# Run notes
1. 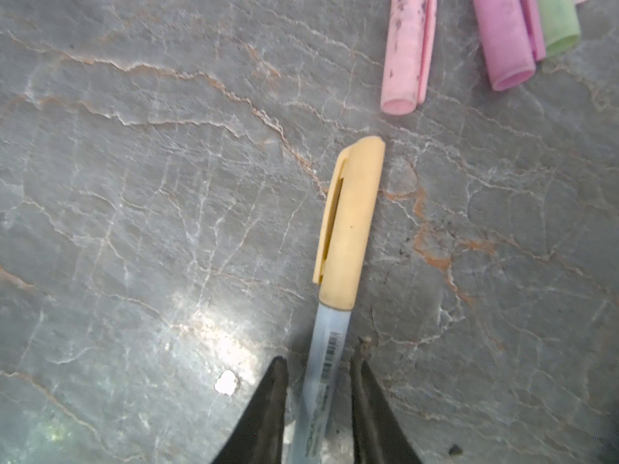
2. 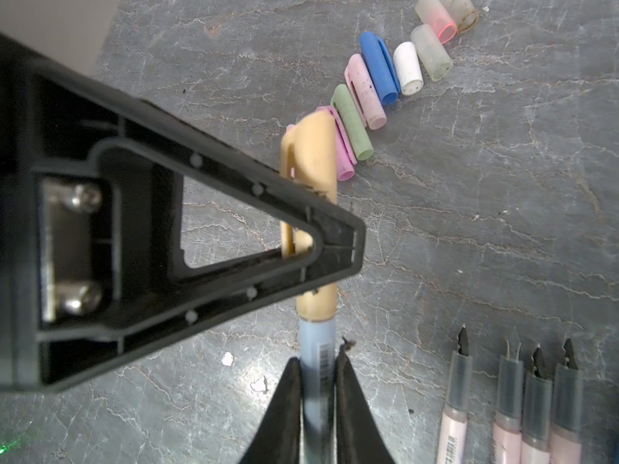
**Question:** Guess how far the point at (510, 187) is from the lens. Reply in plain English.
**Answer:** The depth is 163 mm.

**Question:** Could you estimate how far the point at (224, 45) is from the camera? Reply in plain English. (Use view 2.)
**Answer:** Depth: 264 mm.

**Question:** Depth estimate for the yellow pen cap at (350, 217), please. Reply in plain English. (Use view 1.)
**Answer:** 94 mm.

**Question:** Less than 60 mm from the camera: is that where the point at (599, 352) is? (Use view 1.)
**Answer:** nope

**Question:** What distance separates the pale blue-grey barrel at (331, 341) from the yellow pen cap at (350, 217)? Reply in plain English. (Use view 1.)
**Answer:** 43 mm or so.

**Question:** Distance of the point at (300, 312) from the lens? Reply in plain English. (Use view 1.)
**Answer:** Roughly 104 mm.

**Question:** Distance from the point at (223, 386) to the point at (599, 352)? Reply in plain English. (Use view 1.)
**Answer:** Just about 142 mm.

